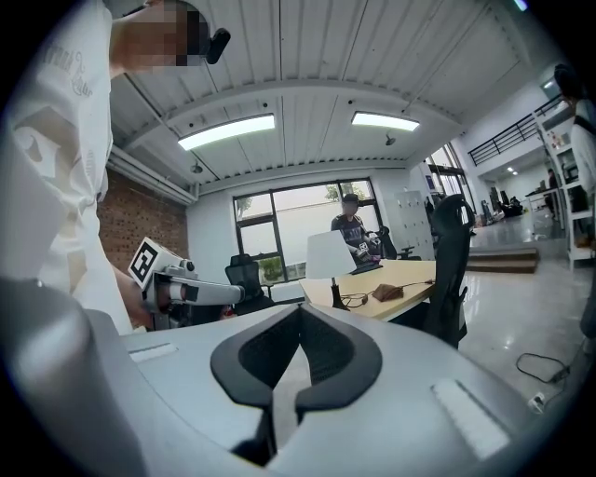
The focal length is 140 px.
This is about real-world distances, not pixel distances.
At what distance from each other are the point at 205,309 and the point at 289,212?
3156mm

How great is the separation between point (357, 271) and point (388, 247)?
59.37 inches

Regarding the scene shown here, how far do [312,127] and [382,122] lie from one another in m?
1.067

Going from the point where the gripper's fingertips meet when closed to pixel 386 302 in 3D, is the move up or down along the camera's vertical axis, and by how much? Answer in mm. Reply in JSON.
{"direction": "down", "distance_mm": 256}

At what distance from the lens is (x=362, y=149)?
2.692 m

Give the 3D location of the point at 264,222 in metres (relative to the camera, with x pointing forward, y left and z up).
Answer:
(3.187, 0.826, 0.283)

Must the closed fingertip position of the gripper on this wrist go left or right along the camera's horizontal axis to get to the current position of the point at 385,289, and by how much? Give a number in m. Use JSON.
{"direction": "right", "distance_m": 0.419}

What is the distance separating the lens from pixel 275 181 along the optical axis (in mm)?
3046

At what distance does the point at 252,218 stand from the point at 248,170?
1.091m

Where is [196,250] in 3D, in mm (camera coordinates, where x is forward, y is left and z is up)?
(2742, 2335, -355)

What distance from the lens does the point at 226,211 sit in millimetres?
2920

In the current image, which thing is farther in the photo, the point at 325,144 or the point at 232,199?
the point at 232,199

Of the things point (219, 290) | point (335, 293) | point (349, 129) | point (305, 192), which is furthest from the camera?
point (305, 192)

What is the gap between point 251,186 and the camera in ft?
9.867

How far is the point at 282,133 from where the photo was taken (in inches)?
78.77

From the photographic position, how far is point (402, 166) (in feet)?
10.410

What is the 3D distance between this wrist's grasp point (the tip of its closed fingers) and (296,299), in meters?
2.941

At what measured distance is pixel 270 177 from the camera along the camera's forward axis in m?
2.918

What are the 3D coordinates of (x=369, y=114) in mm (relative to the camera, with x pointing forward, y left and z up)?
(1349, -880, 1524)

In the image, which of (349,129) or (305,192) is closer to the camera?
(349,129)

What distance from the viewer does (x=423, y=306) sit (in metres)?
0.604

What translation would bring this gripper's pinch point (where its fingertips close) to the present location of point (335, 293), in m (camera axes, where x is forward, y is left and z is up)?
(0.464, -0.162, -0.204)

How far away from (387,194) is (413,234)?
46.45 inches

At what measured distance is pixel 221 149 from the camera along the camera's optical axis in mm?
1991

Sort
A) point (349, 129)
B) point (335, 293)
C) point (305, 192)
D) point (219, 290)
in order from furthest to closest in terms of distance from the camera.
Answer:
point (305, 192) → point (349, 129) → point (335, 293) → point (219, 290)

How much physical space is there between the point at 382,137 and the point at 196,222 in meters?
4.434

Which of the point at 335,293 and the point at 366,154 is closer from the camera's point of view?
the point at 335,293
